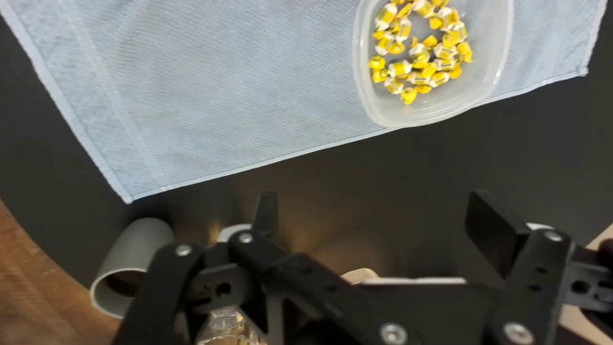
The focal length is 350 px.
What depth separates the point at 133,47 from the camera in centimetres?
37.9

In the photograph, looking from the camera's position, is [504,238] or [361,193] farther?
[361,193]

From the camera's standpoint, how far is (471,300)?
0.09 meters

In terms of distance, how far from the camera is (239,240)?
114 millimetres

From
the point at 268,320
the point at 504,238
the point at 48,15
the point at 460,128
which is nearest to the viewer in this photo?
the point at 268,320

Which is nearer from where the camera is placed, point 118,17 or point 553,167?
point 118,17

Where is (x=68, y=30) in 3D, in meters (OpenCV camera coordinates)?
(-0.246, -0.146, 0.361)

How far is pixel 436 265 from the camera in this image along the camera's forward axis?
0.67m

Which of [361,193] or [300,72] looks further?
[361,193]

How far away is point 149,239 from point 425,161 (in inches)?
15.97

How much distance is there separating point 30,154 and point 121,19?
8.08 inches

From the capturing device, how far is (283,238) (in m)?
0.57

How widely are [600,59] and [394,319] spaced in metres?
0.61

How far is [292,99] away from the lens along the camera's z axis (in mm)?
442

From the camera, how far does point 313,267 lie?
0.306 ft

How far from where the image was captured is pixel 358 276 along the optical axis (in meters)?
0.64

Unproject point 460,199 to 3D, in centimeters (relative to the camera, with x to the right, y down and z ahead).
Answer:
(25.5, 4.4, 58.8)

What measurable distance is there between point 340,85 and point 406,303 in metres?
0.38

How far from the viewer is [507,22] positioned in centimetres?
38.1

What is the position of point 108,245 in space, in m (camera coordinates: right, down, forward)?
(-0.292, 0.105, 0.514)

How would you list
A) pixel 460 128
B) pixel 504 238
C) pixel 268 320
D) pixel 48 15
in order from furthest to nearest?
pixel 460 128
pixel 48 15
pixel 504 238
pixel 268 320

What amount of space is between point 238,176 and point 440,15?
0.32 meters

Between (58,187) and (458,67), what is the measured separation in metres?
0.53
